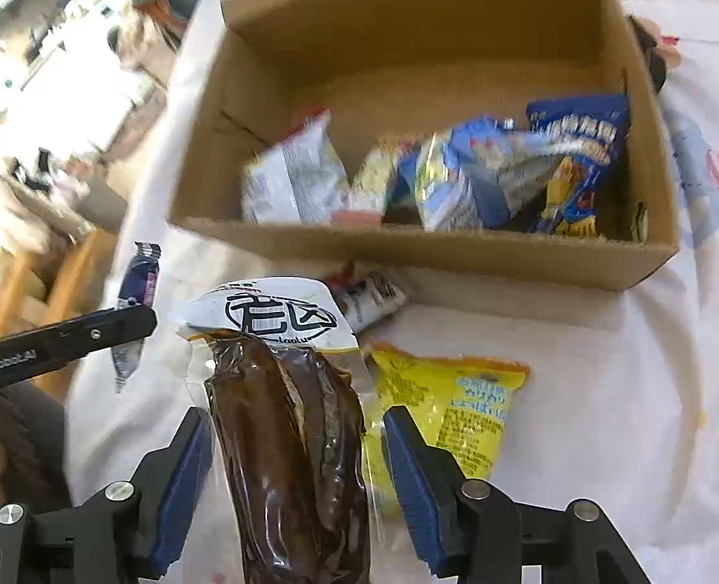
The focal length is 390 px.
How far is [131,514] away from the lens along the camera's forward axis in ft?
0.20

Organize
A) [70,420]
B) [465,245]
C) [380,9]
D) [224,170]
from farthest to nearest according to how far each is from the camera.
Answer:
[70,420], [224,170], [380,9], [465,245]

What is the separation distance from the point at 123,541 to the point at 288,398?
2.57 inches

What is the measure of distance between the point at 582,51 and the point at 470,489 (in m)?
0.29

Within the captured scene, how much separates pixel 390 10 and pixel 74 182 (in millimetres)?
2221

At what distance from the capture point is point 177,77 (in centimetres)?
43.3

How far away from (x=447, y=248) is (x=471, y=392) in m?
0.07

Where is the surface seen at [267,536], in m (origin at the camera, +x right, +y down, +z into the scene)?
(-0.023, 0.067, 0.090)

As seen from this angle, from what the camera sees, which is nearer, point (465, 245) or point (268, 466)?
point (268, 466)

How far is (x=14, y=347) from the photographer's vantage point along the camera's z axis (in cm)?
10.6

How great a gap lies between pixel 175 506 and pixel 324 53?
0.33 meters

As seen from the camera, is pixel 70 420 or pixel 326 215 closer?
pixel 326 215

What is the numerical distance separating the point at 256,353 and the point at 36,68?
279.9cm

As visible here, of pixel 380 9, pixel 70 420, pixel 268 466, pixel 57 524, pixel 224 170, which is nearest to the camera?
pixel 57 524

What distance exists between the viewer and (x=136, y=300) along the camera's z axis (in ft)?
0.61

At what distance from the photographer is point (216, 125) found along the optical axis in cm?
25.6

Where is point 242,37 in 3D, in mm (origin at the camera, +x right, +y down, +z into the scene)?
(-86, -211, 262)

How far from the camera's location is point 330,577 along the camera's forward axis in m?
0.09

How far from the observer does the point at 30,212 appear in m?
1.05

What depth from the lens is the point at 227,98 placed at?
10.29 inches

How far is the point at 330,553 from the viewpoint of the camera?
9.2cm

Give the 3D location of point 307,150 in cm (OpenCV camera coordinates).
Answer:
(-3.3, -9.7, 25.5)

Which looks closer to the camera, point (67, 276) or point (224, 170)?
point (224, 170)
